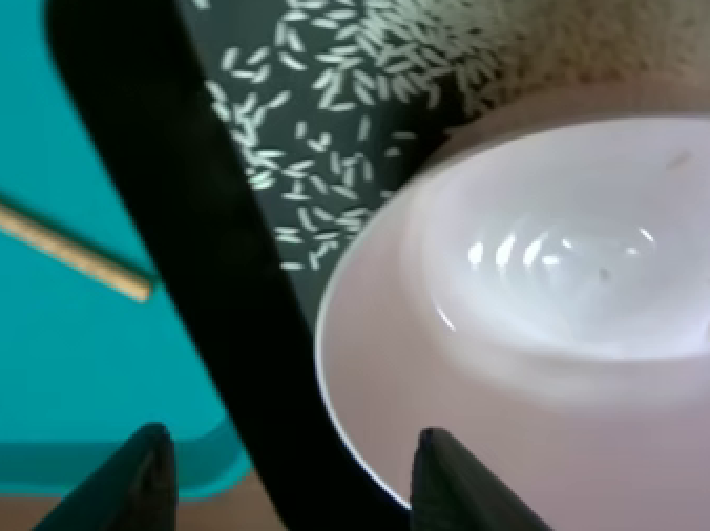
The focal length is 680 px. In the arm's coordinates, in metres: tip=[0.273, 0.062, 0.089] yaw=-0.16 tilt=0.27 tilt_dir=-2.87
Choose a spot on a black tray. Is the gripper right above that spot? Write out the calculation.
Black tray: pixel (120, 47)
Spot straight below the gripper: (382, 163)
Offset right in the image ≈ -0.061 m
Offset up in the image ≈ 0.031 m
Image right, in the arm's axes = (cos(yaw), sin(yaw)) = (cos(-0.16), sin(-0.16)) = (0.987, -0.159)
Image up, in the arm's axes = (-sin(yaw), cos(yaw)) = (0.159, 0.987)
Move = offset right * image right + offset up * image up = -0.061 * (0.987, -0.159) + 0.031 * (0.159, 0.987) = (-0.055, 0.040) m
Target = tip + move = (0.273, 0.062) + (-0.055, 0.040) = (0.218, 0.102) m
Distance to move = sqrt((-0.055)^2 + 0.040^2) = 0.068 m
Lined up (within 0.02 m)? 0.068 >= 0.02, so no
